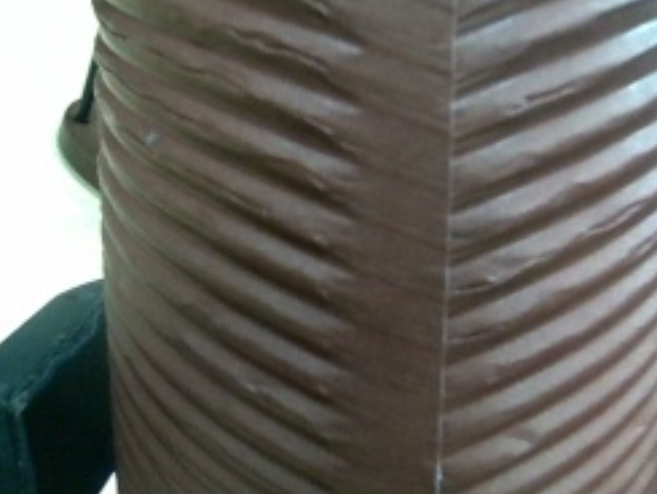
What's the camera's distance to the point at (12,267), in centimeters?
19.9

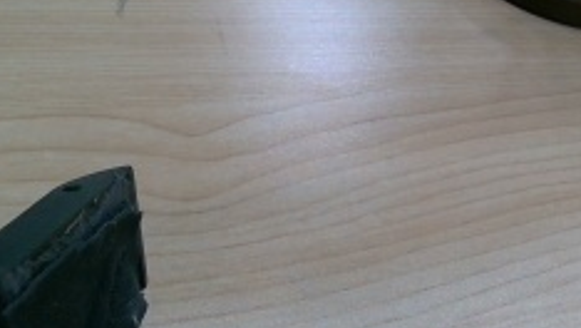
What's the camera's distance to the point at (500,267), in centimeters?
14.0

